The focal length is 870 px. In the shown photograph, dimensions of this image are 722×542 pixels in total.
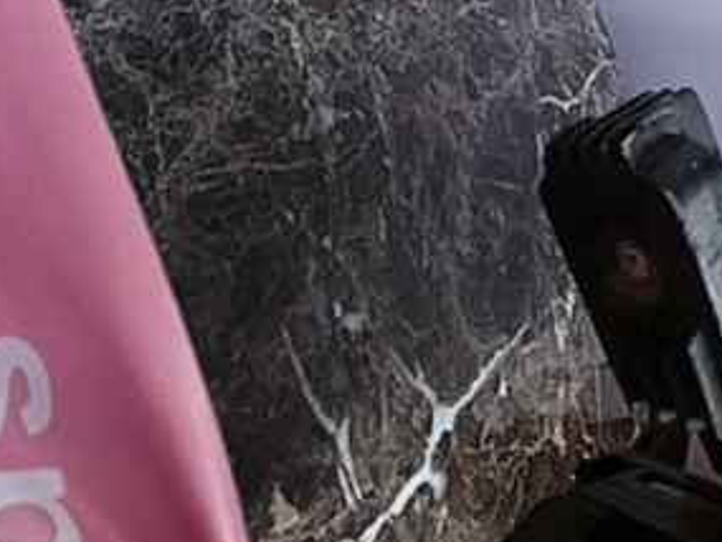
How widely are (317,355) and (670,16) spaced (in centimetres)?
56.4

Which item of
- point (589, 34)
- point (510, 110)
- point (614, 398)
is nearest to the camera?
point (510, 110)

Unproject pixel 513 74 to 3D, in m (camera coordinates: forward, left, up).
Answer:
(0.490, -0.089, 0.112)

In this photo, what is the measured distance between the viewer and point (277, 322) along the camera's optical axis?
11.40 inches

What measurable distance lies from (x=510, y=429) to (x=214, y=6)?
236 millimetres

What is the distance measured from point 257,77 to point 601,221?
198mm

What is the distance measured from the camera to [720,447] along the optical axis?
146 millimetres

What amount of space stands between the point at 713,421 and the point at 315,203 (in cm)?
20.7

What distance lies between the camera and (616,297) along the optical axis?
0.14 meters

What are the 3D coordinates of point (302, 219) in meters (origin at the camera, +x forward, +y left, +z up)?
(0.311, 0.021, 0.019)

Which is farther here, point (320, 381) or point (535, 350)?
point (535, 350)

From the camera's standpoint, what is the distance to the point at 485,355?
39.7cm

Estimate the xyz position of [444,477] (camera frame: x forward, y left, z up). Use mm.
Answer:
(353, -35, -85)

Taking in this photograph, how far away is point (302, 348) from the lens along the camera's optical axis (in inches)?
11.71

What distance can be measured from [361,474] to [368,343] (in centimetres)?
5.0

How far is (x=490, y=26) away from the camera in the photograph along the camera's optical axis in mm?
480

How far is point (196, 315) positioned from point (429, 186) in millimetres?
159

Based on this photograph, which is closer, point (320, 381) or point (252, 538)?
point (252, 538)

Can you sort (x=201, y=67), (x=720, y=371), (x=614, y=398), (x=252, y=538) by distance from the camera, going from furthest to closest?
(x=614, y=398), (x=201, y=67), (x=252, y=538), (x=720, y=371)

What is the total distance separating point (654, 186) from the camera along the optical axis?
0.12 m

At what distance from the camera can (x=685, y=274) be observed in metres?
0.12

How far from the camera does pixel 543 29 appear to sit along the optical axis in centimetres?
54.9

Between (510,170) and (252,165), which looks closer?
(252,165)
